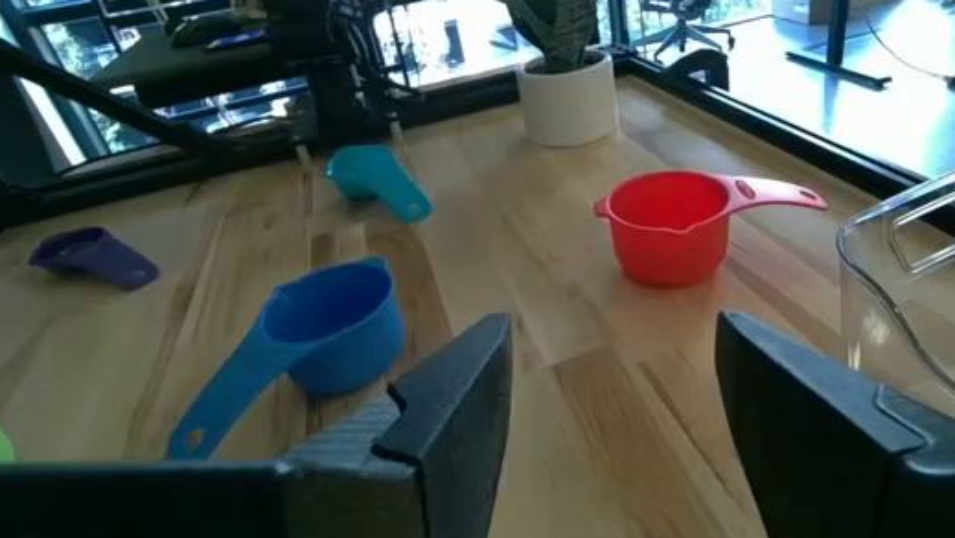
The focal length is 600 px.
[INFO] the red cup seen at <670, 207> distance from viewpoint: 15.8 inches
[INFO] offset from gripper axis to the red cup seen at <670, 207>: Right by 2.4 inches, down by 2.7 inches
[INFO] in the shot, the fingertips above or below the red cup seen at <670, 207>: Below
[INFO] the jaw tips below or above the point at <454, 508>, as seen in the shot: Above
